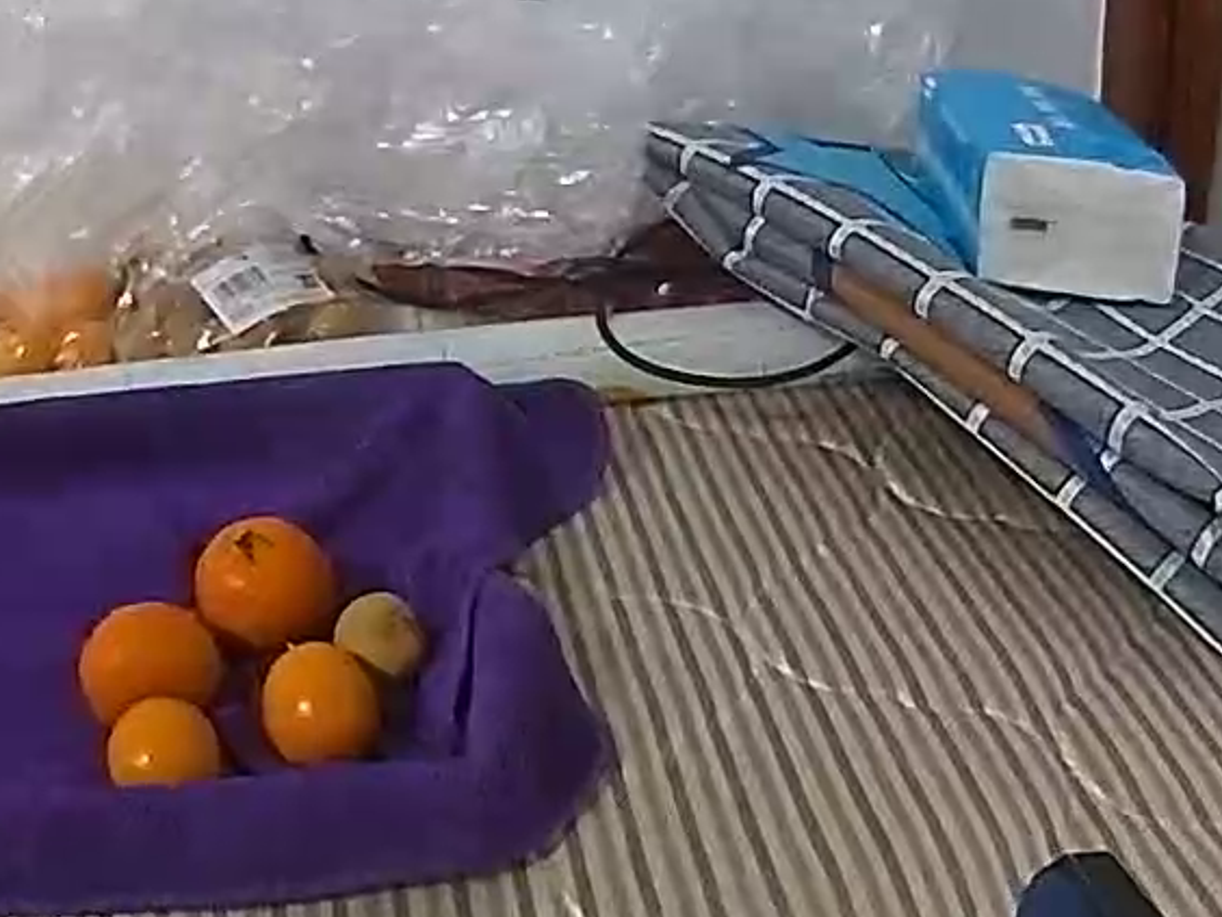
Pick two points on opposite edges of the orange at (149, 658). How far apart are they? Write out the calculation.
Physical span ≈ 4.2 cm
Edges: (79, 674), (217, 643)
Span in the image = √((217 − 79)² + (674 − 643)²) = 141 px
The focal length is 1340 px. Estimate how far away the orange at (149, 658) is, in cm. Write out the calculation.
Depth = focal length × physical span ÷ span in the image = 1340 × 4.2 ÷ 141 = 39.9 cm
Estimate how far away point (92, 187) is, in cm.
59.9
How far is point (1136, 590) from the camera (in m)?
0.41
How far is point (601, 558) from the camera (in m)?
0.45
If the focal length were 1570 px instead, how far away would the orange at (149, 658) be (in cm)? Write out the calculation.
Depth = focal length × physical span ÷ span in the image = 1570 × 4.2 ÷ 141 = 46.8 cm
